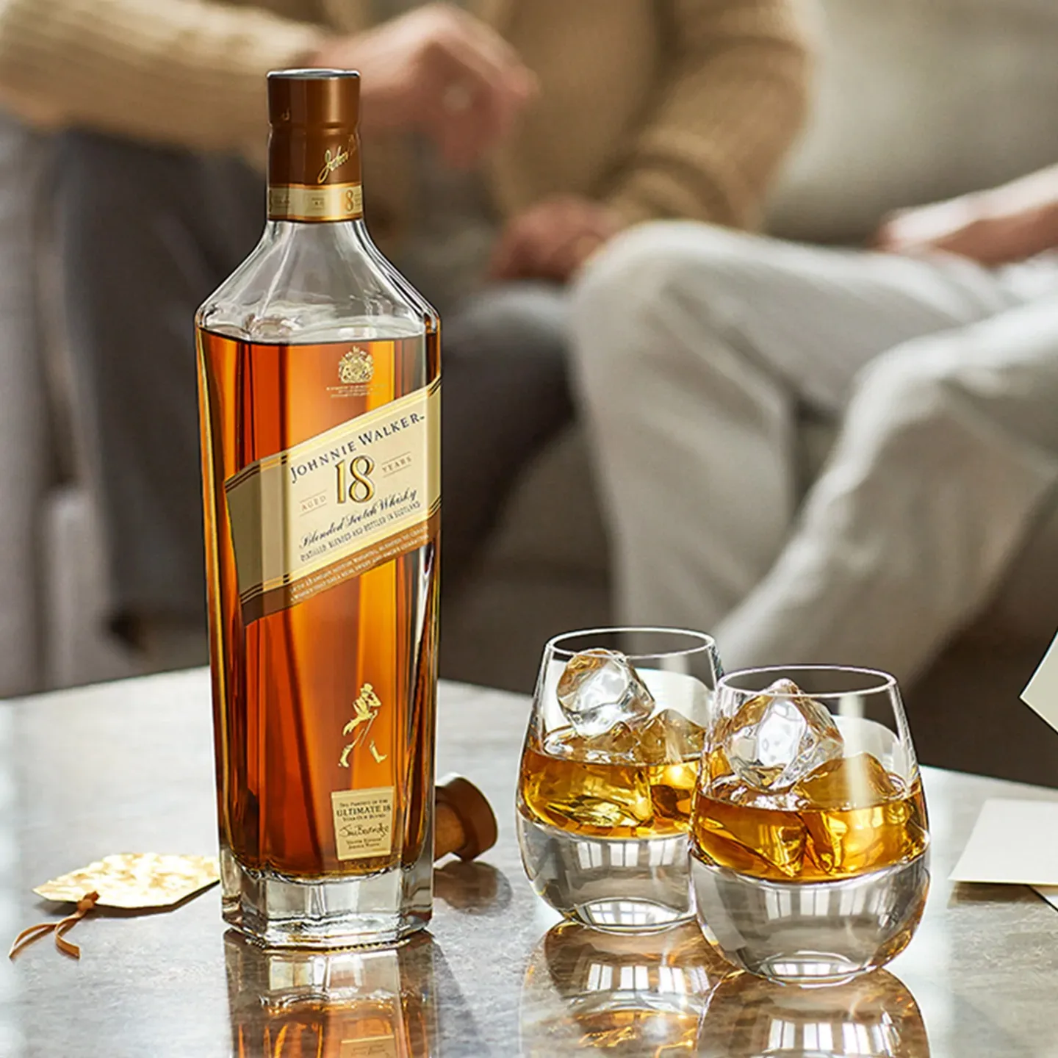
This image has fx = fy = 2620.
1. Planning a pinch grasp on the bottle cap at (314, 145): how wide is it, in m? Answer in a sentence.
A gripper closing on the bottle cap at (314, 145) needs an opening of about 0.030 m.
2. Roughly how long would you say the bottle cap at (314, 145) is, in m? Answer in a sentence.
Measured end to end, the bottle cap at (314, 145) is approximately 0.051 m.
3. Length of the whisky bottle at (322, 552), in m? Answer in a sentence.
Judging from the image, the whisky bottle at (322, 552) is about 0.302 m long.
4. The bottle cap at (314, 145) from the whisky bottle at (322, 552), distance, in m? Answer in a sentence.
The distance separating the bottle cap at (314, 145) and the whisky bottle at (322, 552) is roughly 0.138 m.
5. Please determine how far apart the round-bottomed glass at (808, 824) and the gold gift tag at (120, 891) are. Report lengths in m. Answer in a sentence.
Measured in 3D, the distance from the round-bottomed glass at (808, 824) to the gold gift tag at (120, 891) is 0.284 m.
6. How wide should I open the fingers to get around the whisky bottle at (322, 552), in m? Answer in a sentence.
The estimated width of the whisky bottle at (322, 552) is 0.079 m.
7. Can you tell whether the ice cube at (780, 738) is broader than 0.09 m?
No.
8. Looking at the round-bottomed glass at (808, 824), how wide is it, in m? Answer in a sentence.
The width of the round-bottomed glass at (808, 824) is 0.077 m.
